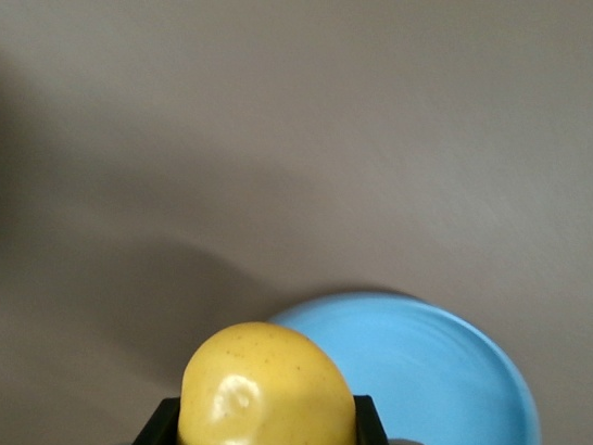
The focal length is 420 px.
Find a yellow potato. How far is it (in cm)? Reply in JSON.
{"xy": [266, 418], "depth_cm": 12.2}
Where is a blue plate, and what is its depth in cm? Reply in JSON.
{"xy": [445, 388], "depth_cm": 26.6}
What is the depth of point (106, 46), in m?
0.245
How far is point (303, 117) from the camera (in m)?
0.248
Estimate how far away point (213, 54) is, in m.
0.244
